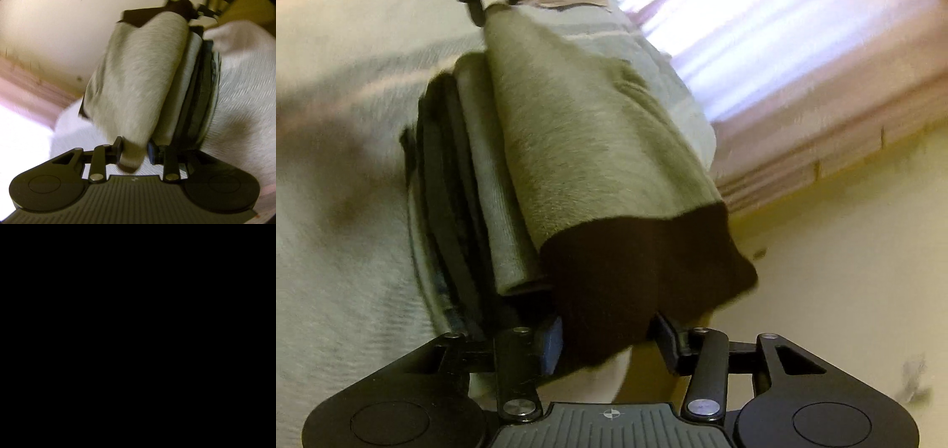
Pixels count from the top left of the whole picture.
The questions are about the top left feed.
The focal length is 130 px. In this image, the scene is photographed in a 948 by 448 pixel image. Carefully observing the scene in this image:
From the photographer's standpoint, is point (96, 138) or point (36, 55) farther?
point (36, 55)

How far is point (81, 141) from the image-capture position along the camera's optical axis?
0.607m

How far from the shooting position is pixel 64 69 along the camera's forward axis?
1.395 m

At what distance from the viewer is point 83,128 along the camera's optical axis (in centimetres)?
62.4

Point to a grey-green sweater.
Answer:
(138,82)

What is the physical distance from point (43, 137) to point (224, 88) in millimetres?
1721

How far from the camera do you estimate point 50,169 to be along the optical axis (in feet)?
0.190

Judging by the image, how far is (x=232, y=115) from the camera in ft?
0.792

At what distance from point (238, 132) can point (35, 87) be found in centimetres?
190.1

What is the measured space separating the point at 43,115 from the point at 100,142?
1.281 m

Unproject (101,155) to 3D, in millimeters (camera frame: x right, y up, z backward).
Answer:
(-26, -30, -86)

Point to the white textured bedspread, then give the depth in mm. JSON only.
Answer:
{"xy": [241, 96], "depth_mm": 231}

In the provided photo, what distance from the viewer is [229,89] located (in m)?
0.257

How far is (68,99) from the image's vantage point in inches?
64.41

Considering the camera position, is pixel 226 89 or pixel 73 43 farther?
pixel 73 43

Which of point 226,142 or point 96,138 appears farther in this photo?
point 96,138

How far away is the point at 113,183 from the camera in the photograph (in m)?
0.058

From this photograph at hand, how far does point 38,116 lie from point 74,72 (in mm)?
743

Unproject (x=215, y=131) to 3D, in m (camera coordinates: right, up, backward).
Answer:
(0.184, -0.041, -0.261)
